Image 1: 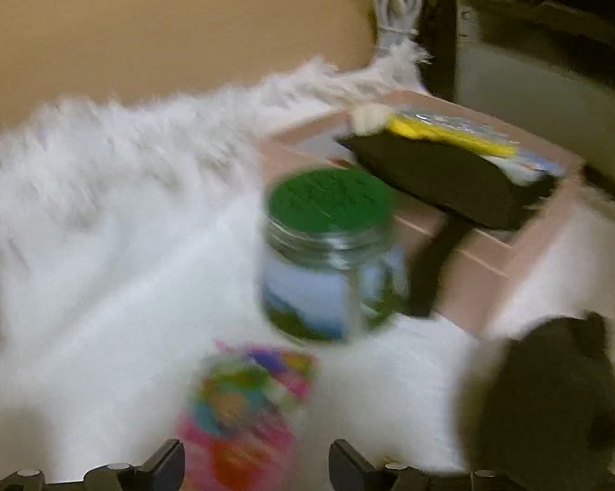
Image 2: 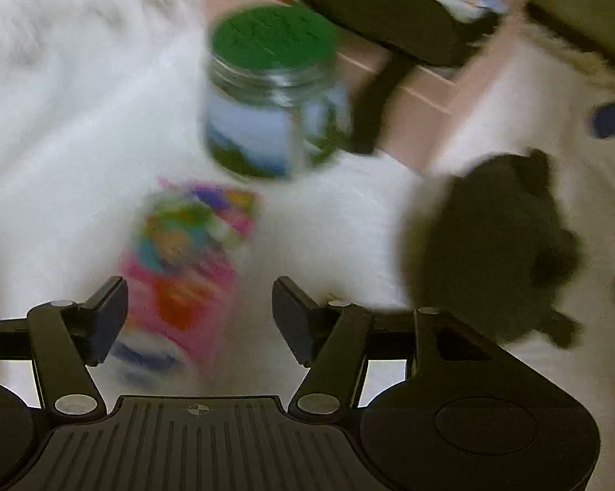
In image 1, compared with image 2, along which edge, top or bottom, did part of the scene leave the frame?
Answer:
Bottom.
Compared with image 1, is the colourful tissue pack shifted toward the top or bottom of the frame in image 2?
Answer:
Top.
